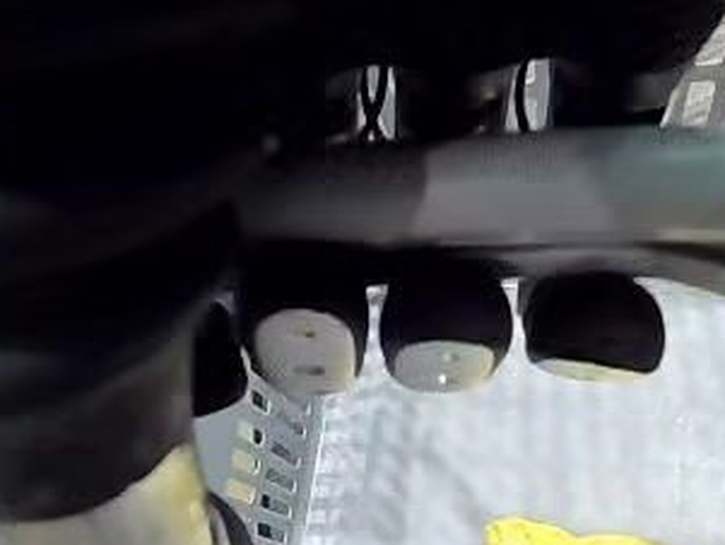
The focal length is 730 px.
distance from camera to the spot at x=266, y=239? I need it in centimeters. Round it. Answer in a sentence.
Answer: The camera is 9 cm from the spot at x=266, y=239.
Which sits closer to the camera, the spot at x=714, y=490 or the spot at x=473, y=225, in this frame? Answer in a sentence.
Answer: The spot at x=473, y=225 sits closer.
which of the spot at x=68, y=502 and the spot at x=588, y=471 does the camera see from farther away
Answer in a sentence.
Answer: The spot at x=588, y=471 is more distant.
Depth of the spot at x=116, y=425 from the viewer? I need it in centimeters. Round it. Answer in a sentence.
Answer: It's 6 cm away.
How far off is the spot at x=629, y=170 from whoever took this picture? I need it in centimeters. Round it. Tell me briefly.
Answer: Maybe 8 cm.
